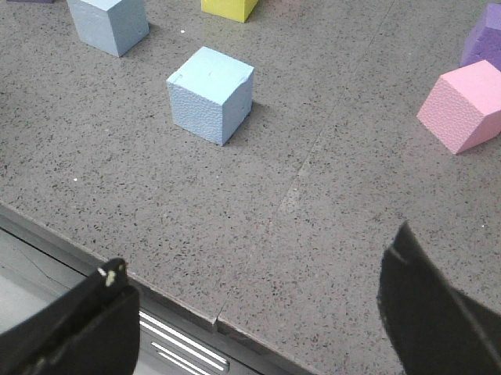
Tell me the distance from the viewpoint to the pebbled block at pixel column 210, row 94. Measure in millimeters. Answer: about 347 millimeters
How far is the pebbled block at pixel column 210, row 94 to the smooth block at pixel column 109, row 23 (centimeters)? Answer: about 16.6 centimeters
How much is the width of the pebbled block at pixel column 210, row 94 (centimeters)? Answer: about 9.0 centimeters
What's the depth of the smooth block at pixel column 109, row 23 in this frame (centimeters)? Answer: about 42.1 centimeters
